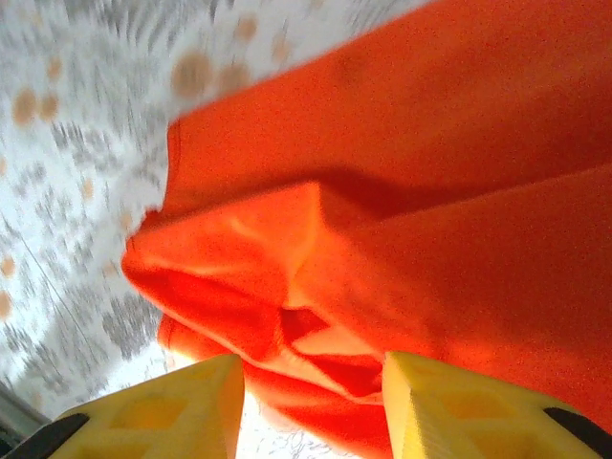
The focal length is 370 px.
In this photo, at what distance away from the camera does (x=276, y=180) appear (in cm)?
23.7

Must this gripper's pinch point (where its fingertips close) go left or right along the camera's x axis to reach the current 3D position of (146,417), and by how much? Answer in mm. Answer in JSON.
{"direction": "left", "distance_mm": 33}

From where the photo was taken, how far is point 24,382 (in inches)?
13.76

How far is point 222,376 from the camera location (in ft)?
0.257

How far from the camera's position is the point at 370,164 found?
21.2cm

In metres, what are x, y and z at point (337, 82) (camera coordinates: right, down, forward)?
(0.018, -0.092, 0.233)

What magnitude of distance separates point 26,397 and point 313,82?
383 mm

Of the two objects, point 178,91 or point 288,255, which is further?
point 178,91

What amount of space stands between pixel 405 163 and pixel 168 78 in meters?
0.213

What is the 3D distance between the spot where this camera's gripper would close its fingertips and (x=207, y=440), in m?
0.035

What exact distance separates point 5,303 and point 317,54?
1.260 feet

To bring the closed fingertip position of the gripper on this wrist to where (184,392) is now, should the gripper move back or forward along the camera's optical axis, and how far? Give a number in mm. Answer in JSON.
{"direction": "back", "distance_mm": 21}

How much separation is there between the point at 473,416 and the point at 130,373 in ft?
0.972

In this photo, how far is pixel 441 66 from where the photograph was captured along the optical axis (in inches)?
8.09

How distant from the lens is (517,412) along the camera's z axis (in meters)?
0.064

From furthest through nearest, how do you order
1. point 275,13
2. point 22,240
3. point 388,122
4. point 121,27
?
point 22,240 → point 121,27 → point 275,13 → point 388,122

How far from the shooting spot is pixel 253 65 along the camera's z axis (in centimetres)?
27.0

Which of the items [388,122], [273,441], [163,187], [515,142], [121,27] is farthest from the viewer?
[121,27]

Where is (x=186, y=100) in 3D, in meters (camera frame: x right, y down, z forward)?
(-0.096, -0.101, 0.293)

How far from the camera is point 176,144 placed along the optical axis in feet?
0.895

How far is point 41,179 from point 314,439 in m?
0.344

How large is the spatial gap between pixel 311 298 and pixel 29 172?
1.148 feet

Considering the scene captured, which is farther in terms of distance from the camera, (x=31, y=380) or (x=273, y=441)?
(x=31, y=380)

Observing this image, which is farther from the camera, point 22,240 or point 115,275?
point 22,240

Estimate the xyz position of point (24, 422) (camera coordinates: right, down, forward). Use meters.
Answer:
(-0.265, 0.180, 0.344)

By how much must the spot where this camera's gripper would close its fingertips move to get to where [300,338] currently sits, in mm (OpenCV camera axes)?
(-5, 18, 91)

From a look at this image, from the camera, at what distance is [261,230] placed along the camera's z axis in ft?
0.676
